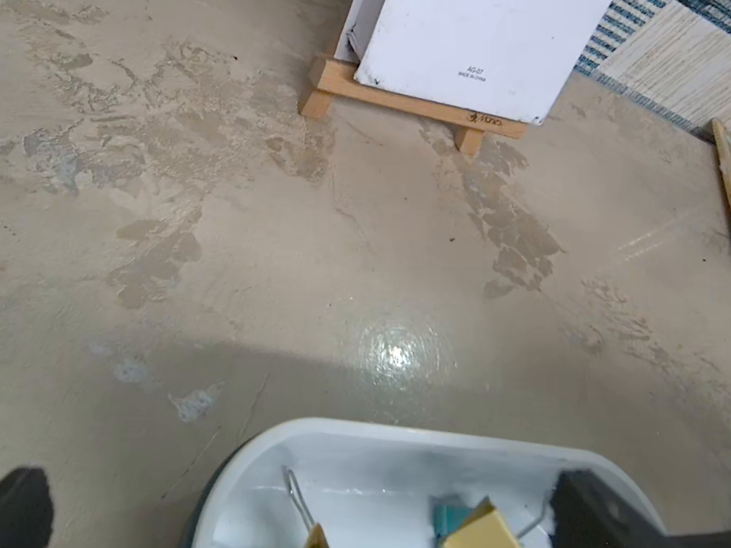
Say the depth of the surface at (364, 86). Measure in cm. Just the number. 35.2
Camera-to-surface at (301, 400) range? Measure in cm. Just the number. 30.5
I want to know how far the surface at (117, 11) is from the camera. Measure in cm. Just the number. 33.8
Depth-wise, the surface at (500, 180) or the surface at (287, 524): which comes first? surface at (287, 524)
